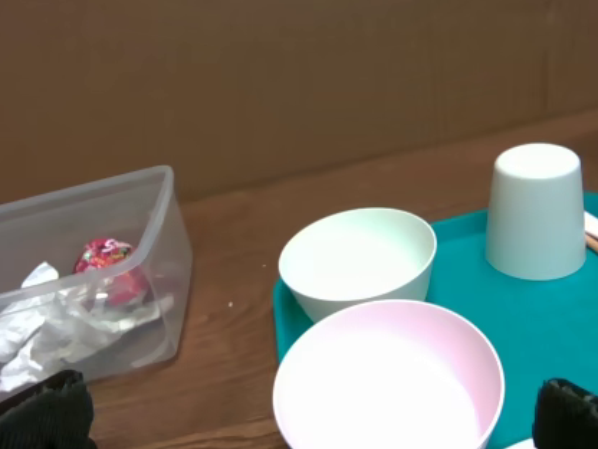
Measured point to point, the brown cardboard wall at column 286, row 72 and point column 483, row 418 are 44.2 centimeters apart.
Seen from the camera, the brown cardboard wall at column 286, row 72 lies at a depth of 55.8 centimeters.
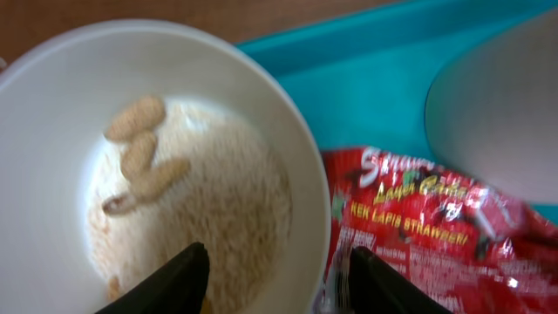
Measured point to point, the teal tray at column 366, row 78 and the red wrapper at column 410, row 218 are 6.6 centimeters apart.
Seen from the camera, the red wrapper at column 410, row 218 lies at a depth of 11.3 centimeters.
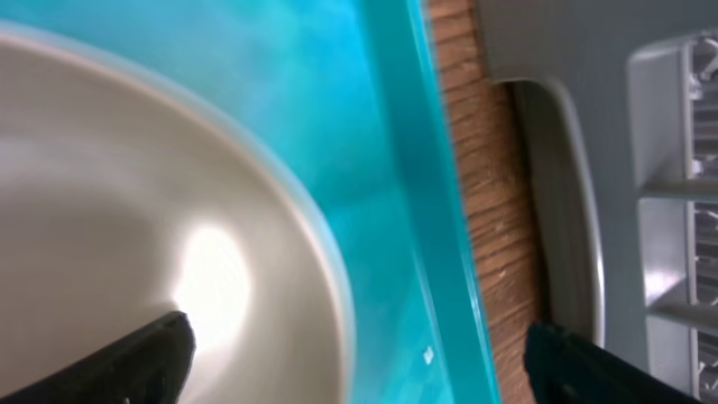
Measured point to point, point column 130, row 98 and the bowl at column 134, row 225 are 3.4 centimeters apart.
Seen from the camera, the bowl at column 134, row 225 lies at a depth of 10.1 centimeters.
